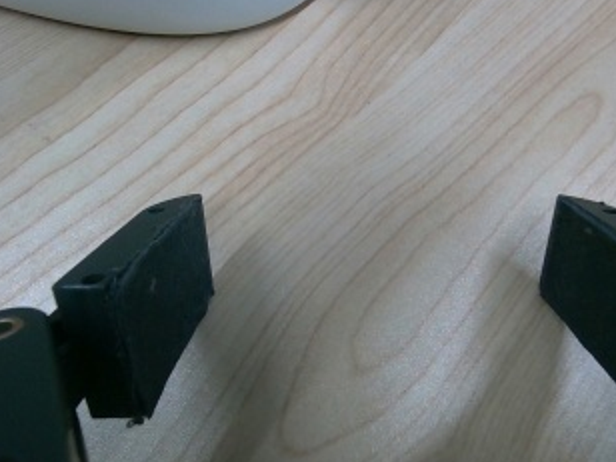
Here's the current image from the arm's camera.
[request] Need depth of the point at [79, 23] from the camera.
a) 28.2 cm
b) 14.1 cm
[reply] b) 14.1 cm
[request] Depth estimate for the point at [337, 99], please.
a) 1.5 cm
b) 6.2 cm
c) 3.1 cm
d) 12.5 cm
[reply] d) 12.5 cm
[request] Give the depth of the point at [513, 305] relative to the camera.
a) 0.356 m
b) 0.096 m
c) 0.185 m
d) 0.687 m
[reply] b) 0.096 m
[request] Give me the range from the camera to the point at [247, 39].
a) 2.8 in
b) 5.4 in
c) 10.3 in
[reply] b) 5.4 in
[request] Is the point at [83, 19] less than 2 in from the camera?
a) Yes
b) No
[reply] b) No
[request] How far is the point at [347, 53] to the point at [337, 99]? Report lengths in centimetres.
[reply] 1.8 cm
